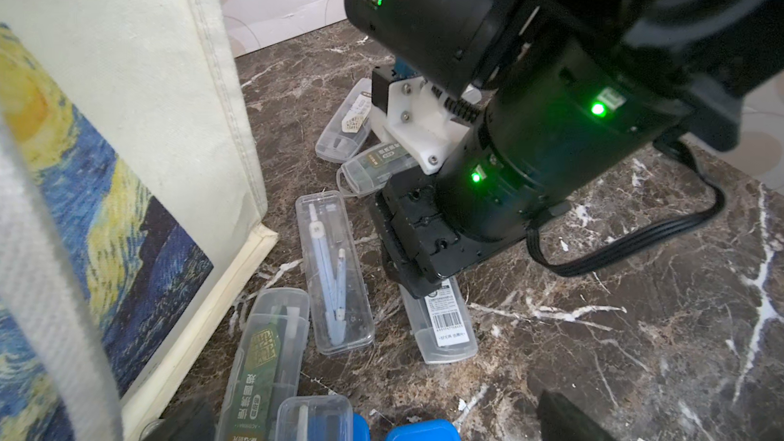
**Looking at this frame, should the TCP go left to align with the white barcode label @ <448, 325>?**
nope

**What's the forward offset of the white barcode label @ <448, 325> from the fingertips along the tool axis in cm?**
Roughly 12.1 cm ahead of the tips.

